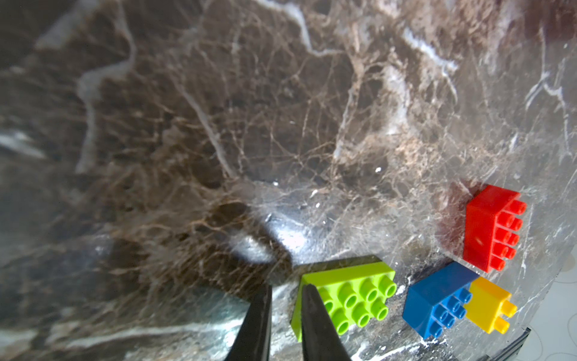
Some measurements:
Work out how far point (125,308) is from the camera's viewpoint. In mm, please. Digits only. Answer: 72
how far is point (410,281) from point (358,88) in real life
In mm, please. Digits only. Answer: 150
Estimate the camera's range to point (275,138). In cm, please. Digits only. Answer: 8
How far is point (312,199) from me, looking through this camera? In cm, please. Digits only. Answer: 9
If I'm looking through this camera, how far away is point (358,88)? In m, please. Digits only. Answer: 0.09
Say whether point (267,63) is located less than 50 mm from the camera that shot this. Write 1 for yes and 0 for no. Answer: 0
